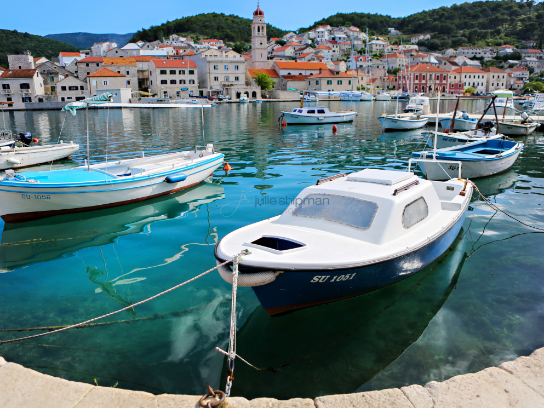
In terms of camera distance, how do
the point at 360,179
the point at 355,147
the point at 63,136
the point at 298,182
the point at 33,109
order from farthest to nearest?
the point at 33,109 → the point at 63,136 → the point at 355,147 → the point at 298,182 → the point at 360,179

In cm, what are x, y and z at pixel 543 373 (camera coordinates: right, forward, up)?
(335, 473, -209)

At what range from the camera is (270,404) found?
418cm

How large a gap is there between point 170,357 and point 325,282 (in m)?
2.70

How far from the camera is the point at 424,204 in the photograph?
28.1 feet

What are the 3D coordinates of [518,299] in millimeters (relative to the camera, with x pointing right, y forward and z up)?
(4934, 7675, -1918)

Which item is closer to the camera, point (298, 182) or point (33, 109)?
point (298, 182)

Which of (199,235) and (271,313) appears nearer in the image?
(271,313)

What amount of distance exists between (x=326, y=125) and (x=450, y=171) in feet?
92.0

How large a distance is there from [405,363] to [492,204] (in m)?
8.62

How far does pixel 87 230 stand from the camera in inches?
472

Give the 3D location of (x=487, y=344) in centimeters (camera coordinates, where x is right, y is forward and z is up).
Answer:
(356, 633, -231)

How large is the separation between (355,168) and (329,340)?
48.0 ft

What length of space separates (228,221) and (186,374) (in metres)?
6.88

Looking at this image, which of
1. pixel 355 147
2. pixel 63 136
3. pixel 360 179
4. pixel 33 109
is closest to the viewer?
pixel 360 179

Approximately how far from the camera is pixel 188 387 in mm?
5418

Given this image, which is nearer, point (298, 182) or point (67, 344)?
point (67, 344)

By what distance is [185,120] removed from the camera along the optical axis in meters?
50.2

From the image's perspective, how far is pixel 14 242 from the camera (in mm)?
11143

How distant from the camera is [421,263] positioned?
769cm

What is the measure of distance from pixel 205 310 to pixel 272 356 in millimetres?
1818

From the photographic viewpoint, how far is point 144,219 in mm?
12903

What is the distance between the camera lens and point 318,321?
6.90 metres
